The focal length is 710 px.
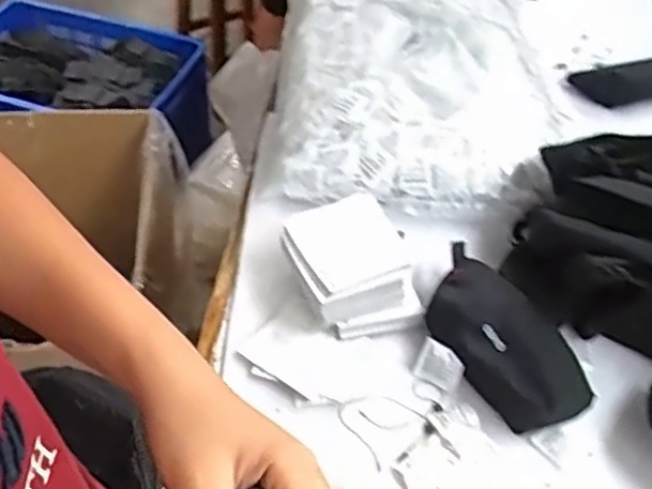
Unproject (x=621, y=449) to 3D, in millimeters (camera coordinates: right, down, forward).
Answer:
(277, 193, 665)

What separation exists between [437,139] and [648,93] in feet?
1.786

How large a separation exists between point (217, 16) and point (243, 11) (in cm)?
22.1

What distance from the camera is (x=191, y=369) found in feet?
1.082

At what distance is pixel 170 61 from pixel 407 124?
126.8 centimetres

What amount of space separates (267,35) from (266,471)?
2.173 m

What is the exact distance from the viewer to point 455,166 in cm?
84.5

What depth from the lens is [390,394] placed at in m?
0.681

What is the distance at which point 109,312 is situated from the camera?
1.134ft

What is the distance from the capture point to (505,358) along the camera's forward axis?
0.664 meters

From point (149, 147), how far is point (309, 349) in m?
0.615

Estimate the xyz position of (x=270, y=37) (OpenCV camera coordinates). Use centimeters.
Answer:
(-17.8, -65.4, 230.6)

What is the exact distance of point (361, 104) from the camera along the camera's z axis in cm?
86.2

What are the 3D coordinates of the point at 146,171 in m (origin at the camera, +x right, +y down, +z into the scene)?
(-0.301, -0.121, 1.193)

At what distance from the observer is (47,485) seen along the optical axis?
253mm

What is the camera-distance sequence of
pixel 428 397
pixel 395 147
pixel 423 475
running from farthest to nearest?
pixel 395 147
pixel 428 397
pixel 423 475

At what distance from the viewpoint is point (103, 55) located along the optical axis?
2004 mm

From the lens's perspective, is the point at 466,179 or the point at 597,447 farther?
the point at 466,179

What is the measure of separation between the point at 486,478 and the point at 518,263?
21.4 cm

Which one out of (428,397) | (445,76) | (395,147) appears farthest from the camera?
(445,76)

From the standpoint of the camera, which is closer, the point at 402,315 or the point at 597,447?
the point at 597,447

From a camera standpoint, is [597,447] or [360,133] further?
[360,133]

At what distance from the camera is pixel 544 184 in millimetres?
845
